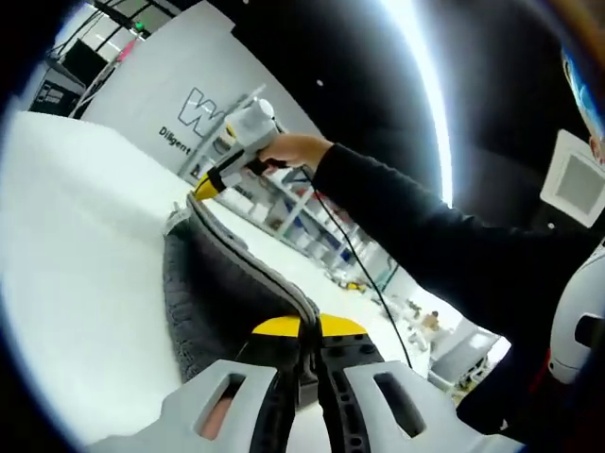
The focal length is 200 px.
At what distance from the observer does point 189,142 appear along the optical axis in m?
2.08

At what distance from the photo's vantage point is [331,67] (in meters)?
1.90

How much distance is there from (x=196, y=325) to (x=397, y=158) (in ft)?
11.13

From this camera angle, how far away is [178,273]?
7.09 inches

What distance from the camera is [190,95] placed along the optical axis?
71.08 inches

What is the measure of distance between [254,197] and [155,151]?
166.1cm

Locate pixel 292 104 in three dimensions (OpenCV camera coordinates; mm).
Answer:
(-211, -1933, 2755)

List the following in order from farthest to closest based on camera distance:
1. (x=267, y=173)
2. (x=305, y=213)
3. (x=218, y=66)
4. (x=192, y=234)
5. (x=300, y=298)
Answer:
(x=305, y=213), (x=218, y=66), (x=267, y=173), (x=192, y=234), (x=300, y=298)

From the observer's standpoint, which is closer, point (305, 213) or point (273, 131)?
point (273, 131)

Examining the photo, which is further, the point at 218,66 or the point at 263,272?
the point at 218,66

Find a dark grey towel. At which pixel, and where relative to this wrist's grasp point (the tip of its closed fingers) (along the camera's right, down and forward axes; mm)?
(204, 293), offset (-105, 21, 62)

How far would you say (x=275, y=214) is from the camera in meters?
3.37

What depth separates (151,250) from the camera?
182 mm

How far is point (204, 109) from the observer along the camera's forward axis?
6.611ft

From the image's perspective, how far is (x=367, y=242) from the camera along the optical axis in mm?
5028

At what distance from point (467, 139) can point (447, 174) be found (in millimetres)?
565

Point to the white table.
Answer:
[77,237]

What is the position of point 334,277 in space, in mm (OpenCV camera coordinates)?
(174, 320, 1201)

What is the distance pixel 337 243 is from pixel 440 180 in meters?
2.49
